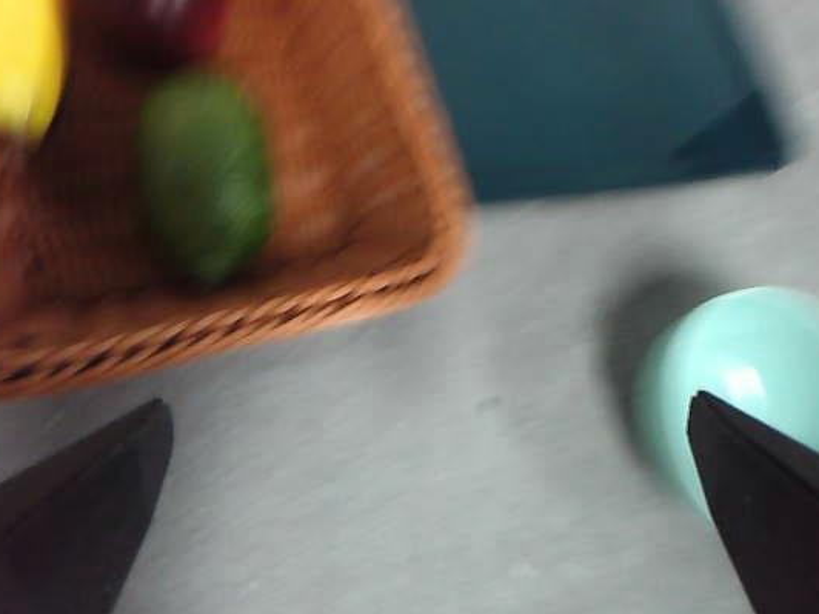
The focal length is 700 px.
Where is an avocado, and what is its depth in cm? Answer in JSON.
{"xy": [208, 177], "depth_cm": 25.5}
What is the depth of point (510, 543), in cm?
31.5
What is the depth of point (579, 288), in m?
0.37
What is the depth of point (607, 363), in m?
0.36
